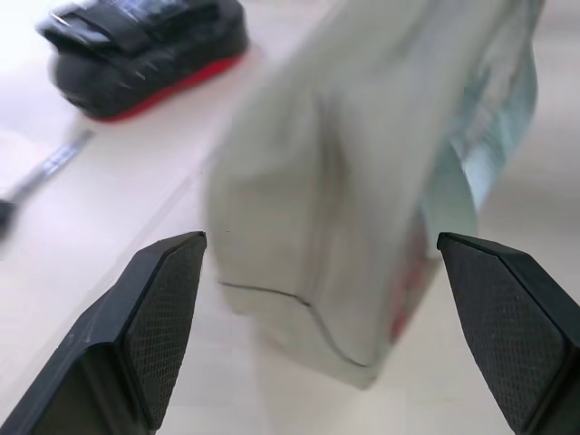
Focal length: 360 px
Q: Can you tell me whether the spot at pixel 116,76 or the spot at pixel 530,391 is closer to the camera?
A: The spot at pixel 530,391
Q: Can you tell me whether the spot at pixel 346,62 or the spot at pixel 176,316 is closer to the camera?
A: The spot at pixel 176,316
Q: Can you tell me whether the spot at pixel 137,254 or the spot at pixel 240,244 is closer to the camera?
A: The spot at pixel 137,254
Q: Camera distance of the spot at pixel 94,306?
A: 63 millimeters
Q: Taking depth into account, what's the distance between the spot at pixel 530,391 and the spot at pixel 94,306?
A: 80 millimeters
Q: Please compute the straight-line distance between the spot at pixel 116,76 and the spot at pixel 346,62.
A: 335 millimeters
Q: What's the distance between the spot at pixel 176,316 and the spot at pixel 137,254?
A: 16 millimeters
